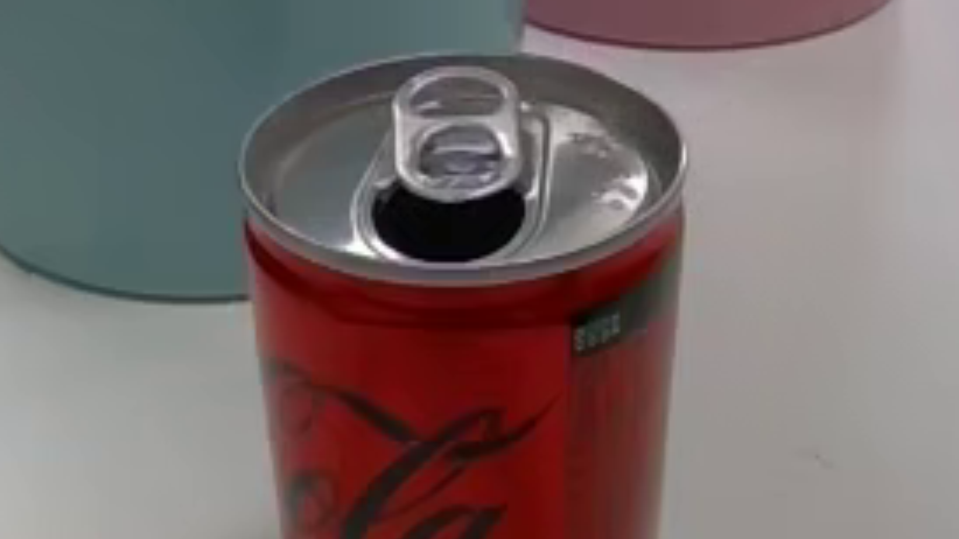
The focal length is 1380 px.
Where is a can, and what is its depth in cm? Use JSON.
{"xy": [463, 456], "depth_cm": 15.3}
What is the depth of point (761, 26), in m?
0.422
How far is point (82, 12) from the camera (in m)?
0.281
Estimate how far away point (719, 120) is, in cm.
38.7
